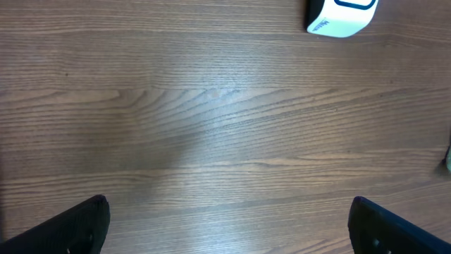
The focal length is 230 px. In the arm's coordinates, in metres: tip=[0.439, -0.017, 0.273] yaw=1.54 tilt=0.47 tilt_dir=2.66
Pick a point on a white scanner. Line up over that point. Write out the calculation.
White scanner: pixel (339, 17)
Where the gripper would land: (188, 141)
Error right in the image ≈ 0.222 m
Error up in the image ≈ 0.194 m
Image right, in the arm's axes = (cos(yaw), sin(yaw)) = (cos(1.54), sin(1.54)) = (0.031, 1.000)
Image up, in the arm's axes = (-sin(yaw), cos(yaw)) = (-1.000, 0.031)
Move = error right * image right + error up * image up = 0.222 * (0.031, 1.000) + 0.194 * (-1.000, 0.031) = (-0.187, 0.228) m
Target = tip + move = (0.439, -0.017) + (-0.187, 0.228) = (0.252, 0.211) m
Distance to move = sqrt((-0.187)^2 + 0.228^2) = 0.295 m
Lined up before moving (within 0.02 m)? 0.295 >= 0.02, so no
